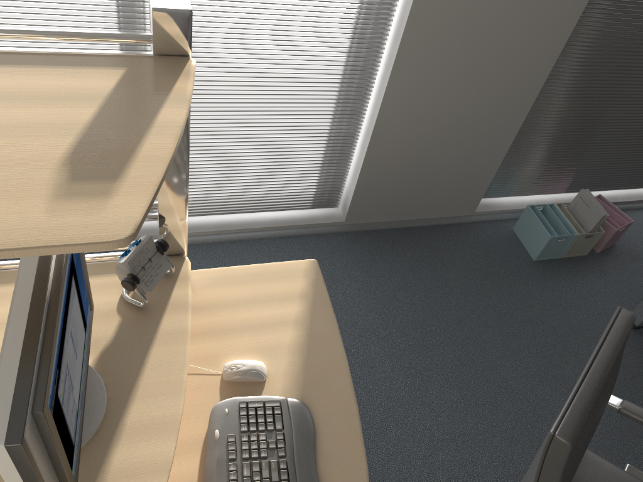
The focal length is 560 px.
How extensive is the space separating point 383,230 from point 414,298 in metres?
0.46

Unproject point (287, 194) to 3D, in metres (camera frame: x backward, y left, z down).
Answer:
(-2.76, 0.17, -0.23)

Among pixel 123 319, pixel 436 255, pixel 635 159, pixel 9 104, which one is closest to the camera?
pixel 9 104

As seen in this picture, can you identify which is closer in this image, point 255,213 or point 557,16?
point 557,16

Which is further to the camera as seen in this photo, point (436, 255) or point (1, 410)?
point (436, 255)

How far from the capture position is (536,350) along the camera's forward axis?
265 cm

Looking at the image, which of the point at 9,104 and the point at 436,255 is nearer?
the point at 9,104

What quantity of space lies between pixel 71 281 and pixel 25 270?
0.34 feet

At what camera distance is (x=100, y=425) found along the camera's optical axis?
1.15 metres

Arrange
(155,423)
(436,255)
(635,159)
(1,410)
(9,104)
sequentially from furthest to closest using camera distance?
(635,159), (436,255), (155,423), (9,104), (1,410)

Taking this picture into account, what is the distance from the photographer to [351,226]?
9.68ft

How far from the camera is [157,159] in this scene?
2.82ft

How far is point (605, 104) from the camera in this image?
2910 mm

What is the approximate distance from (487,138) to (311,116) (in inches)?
36.3

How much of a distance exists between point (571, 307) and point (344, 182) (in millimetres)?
1344

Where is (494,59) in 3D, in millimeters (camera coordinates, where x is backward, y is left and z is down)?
(-2397, -745, -782)

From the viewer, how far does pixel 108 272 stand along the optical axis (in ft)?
4.63

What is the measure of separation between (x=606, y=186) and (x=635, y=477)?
2.23 metres

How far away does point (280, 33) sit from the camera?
6.91 ft

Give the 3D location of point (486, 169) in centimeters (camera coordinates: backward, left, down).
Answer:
(-293, -87, -38)

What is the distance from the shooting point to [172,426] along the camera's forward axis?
3.85 ft

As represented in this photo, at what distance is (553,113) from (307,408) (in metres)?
2.18

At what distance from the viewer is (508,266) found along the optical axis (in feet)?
9.86
